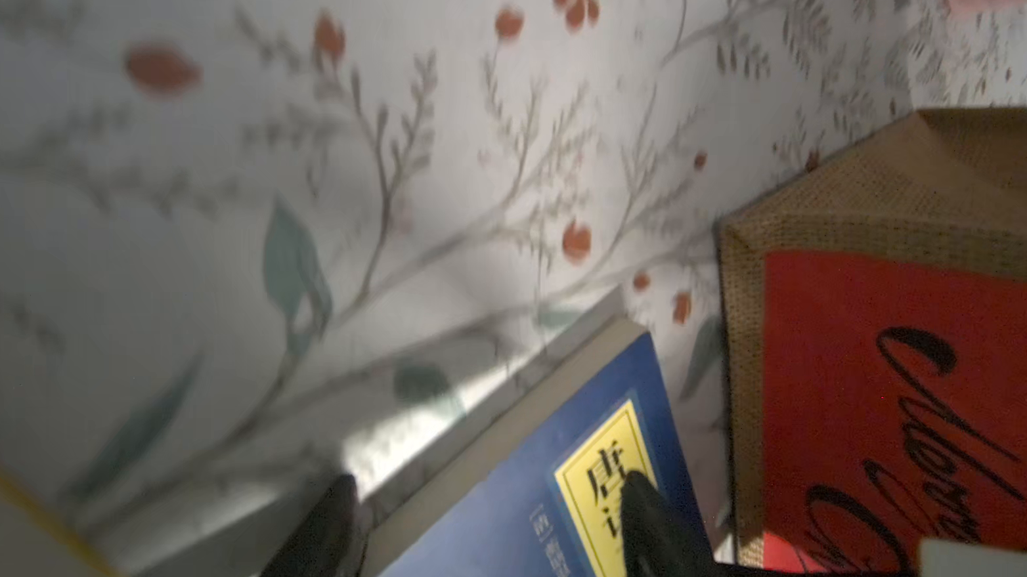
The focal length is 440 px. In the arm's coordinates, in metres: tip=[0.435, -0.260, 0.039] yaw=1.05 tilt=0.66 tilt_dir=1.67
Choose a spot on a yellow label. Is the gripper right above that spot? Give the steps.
Yellow label: at (612, 453)
Going straight down, the gripper lands at: (462, 467)
Offset right in the image ~ 0.047 m
Offset up in the image ~ -0.010 m (measured parallel to the ground, though from here the point appears above the landing spot)
Image right, in the arm's axes = (cos(yaw), sin(yaw)) = (cos(1.05), sin(1.05)) = (0.498, 0.867)
Image up, in the arm's axes = (-sin(yaw), cos(yaw)) = (-0.867, 0.498)
Move = offset right * image right + offset up * image up = 0.047 * (0.498, 0.867) + (-0.010) * (-0.867, 0.498) = (0.032, 0.036) m
New position = tip + move = (0.435, -0.260) + (0.032, 0.036) = (0.467, -0.224) m
Distance to move = sqrt(0.032**2 + 0.036**2) = 0.048 m
Lined up (within 0.02 m)? 0.048 >= 0.02, so no
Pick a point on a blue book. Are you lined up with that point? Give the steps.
Blue book: at (494, 558)
Going straight down, the gripper lands at: (462, 467)
Offset right in the image ~ 0.008 m
Offset up in the image ~ -0.023 m
Image right, in the arm's axes = (cos(yaw), sin(yaw)) = (cos(1.05), sin(1.05)) = (0.498, 0.867)
Image up, in the arm's axes = (-sin(yaw), cos(yaw)) = (-0.867, 0.498)
Move = offset right * image right + offset up * image up = 0.008 * (0.498, 0.867) + (-0.023) * (-0.867, 0.498) = (0.024, -0.005) m
New position = tip + move = (0.435, -0.260) + (0.024, -0.005) = (0.459, -0.265) m
Distance to move = sqrt(0.024**2 + (-0.005)**2) = 0.025 m
Lined up (within 0.02 m)? 0.025 >= 0.02, so no
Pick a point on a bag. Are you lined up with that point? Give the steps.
Bag: at (922, 273)
Going straight down, the gripper lands at: (462, 467)
Offset right in the image ~ 0.120 m
Offset up in the image ~ 0.039 m
Image right, in the arm's axes = (cos(yaw), sin(yaw)) = (cos(1.05), sin(1.05)) = (0.498, 0.867)
Image up, in the arm's axes = (-sin(yaw), cos(yaw)) = (-0.867, 0.498)
Move = offset right * image right + offset up * image up = 0.120 * (0.498, 0.867) + 0.039 * (-0.867, 0.498) = (0.026, 0.123) m
New position = tip + move = (0.435, -0.260) + (0.026, 0.123) = (0.461, -0.137) m
Distance to move = sqrt(0.026**2 + 0.123**2) = 0.126 m
Lined up (within 0.02 m)? 0.126 >= 0.02, so no
